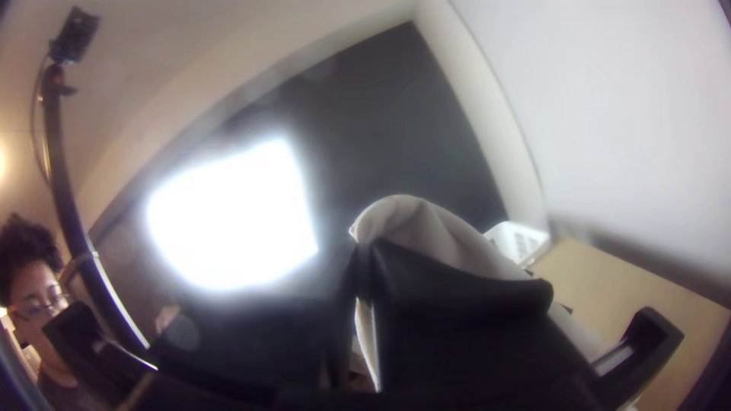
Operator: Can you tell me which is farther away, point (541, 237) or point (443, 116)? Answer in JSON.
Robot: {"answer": "point (443, 116)"}
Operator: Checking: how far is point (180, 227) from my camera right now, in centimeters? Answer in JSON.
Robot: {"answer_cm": 104.8}
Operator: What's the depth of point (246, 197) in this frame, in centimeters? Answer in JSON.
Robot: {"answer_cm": 108.5}
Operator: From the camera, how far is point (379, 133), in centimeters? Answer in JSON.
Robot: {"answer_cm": 164.6}
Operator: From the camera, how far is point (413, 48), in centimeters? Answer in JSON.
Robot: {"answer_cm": 161.1}
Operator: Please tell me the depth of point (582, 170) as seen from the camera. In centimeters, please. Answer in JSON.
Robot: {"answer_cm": 76.6}
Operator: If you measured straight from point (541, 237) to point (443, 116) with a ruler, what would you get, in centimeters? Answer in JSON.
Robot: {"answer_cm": 106.4}
